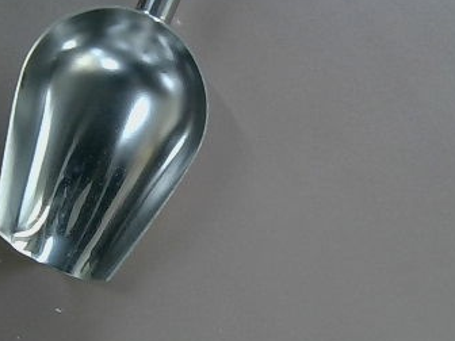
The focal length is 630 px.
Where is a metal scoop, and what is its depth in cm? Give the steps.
Location: (109, 115)
Edge pixels: (28, 53), (203, 84)
Size in the image = sqrt((203 - 28)^2 + (84 - 53)^2) = 178 px
Real size ≈ 8.7 cm
Distance = focal length * real size / size in the image = 630 * 8.7 / 178 = 30.8 cm
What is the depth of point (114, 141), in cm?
32.4
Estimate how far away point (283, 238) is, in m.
0.351
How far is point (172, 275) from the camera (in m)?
0.351
